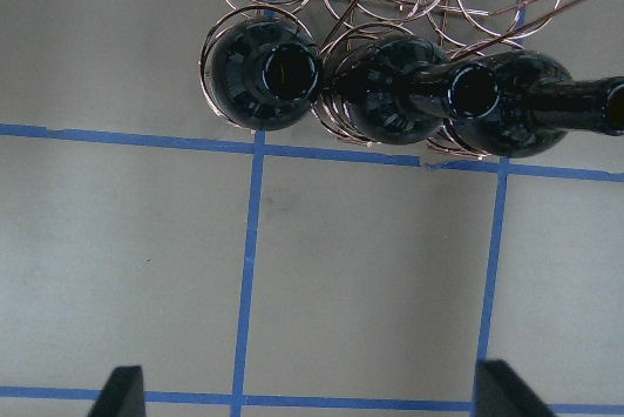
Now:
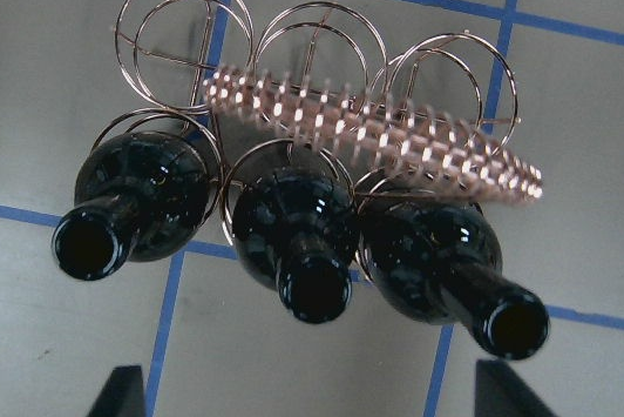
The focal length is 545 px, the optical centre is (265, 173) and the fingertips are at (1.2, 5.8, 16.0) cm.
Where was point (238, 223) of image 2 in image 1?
[351, 92]
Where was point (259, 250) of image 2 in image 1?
[375, 107]
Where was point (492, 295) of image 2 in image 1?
[599, 90]
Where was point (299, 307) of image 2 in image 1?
[462, 107]
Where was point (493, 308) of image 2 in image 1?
[607, 94]
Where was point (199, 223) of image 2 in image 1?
[313, 103]
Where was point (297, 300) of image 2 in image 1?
[459, 101]
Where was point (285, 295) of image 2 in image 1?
[446, 101]
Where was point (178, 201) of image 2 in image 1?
[308, 67]
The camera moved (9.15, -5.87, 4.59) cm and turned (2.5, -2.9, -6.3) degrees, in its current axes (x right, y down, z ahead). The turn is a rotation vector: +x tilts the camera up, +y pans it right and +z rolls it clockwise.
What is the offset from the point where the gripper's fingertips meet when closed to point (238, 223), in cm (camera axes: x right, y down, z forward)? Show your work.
Match in image 1: (351, 92)
Lens distortion: small
With the camera's turn undone = (351, 92) rotated by (-2.5, 2.9, 6.3) degrees = (386, 127)
Parallax in x = 386 - 238 = 148 px
Pixels from centre = 386 - 265 = 121 px
Depth = (focal length * move right - pixels from centre * move ahead) / parallax = (545 * 9.15 - 121 * 4.59) / 148 = (4986.75 - 555.39) / 148 = 4431.36 / 148 = 29.9 cm
Right of the camera = (x - centre x) * depth / focal length = (238 - 265) * 29.9 / 545 = -1.5 cm
Down from the camera = (y - centre y) * depth / focal length = (223 - 173) * 29.9 / 545 = 2.7 cm
Offset = (right, down, depth) - fingertips = (-1.5, 2.7, 29.9) - (1.2, 5.8, 16.0) = (-2.7, -3.1, 13.9) cm
Between the fingers? no
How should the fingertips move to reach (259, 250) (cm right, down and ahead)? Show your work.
Match in image 1: (375, 107)
Lens distortion: small
With the camera's turn undone = (375, 107) rotated by (-2.5, 2.9, 6.3) degrees = (409, 144)
Parallax in x = 409 - 259 = 150 px
Pixels from centre = 409 - 265 = 144 px
Depth = (focal length * move right - pixels from centre * move ahead) / parallax = (545 * 9.15 - 144 * 4.59) / 150 = (4986.75 - 660.96) / 150 = 4325.79 / 150 = 28.8 cm
Right of the camera = (x - centre x) * depth / focal length = (259 - 265) * 28.8 / 545 = -0.3 cm
Down from the camera = (y - centre y) * depth / focal length = (250 - 173) * 28.8 / 545 = 4.1 cm
Offset = (right, down, depth) - fingertips = (-0.3, 4.1, 28.8) - (1.2, 5.8, 16.0) = (-1.5, -1.7, 12.8) cm
Between the fingers? no
